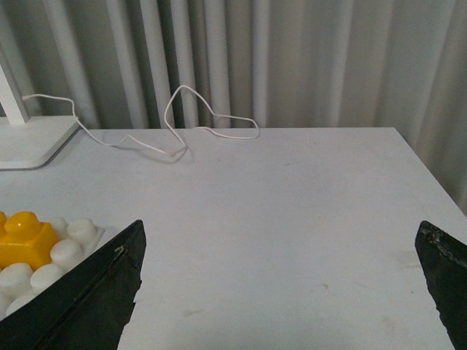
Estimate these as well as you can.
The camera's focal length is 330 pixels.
Give me the fingertip distance to the yellow block seen at (17, 239).
It measures 29.7 cm.
